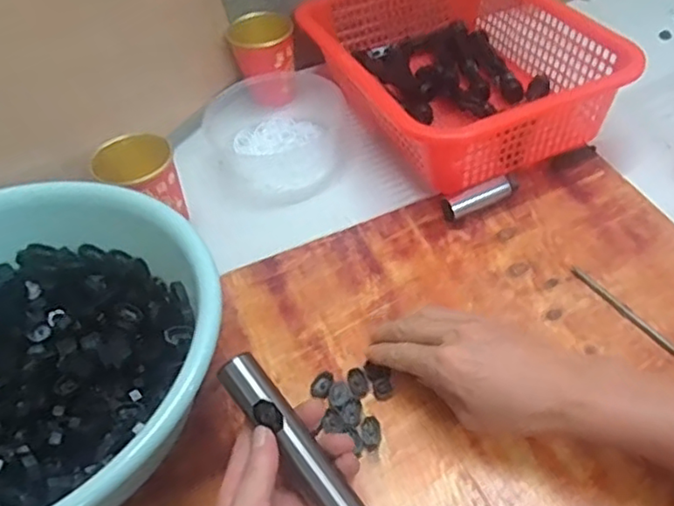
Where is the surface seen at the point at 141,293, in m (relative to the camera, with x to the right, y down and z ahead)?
(-0.154, 0.033, 0.519)

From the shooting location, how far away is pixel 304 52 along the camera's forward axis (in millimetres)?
754

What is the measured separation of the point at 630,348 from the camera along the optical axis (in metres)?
0.465

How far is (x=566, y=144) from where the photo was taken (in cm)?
61.0

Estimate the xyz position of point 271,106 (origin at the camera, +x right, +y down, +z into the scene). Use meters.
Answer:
(-0.072, -0.166, 0.740)

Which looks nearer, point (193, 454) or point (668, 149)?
point (193, 454)

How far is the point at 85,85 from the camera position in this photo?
24.72 inches

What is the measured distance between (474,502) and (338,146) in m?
0.413

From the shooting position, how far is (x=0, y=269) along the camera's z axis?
543 millimetres

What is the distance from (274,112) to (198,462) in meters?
0.421

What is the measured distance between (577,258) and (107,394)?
39.6cm

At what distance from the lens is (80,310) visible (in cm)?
51.9

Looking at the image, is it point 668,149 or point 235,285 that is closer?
point 235,285

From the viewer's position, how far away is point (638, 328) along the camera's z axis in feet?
1.557

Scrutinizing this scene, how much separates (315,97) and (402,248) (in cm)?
25.2

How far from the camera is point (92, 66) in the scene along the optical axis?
2.059 ft

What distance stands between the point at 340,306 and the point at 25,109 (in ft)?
1.097

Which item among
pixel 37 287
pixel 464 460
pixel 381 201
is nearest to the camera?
pixel 464 460

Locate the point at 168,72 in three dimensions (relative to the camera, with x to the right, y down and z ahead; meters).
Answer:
(-0.171, -0.185, 0.683)

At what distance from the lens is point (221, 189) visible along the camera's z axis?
660 mm

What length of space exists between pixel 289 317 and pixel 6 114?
30.9 cm

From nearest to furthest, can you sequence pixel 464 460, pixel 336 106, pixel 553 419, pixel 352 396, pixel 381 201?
pixel 553 419 < pixel 464 460 < pixel 352 396 < pixel 381 201 < pixel 336 106

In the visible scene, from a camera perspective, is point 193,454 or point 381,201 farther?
point 381,201
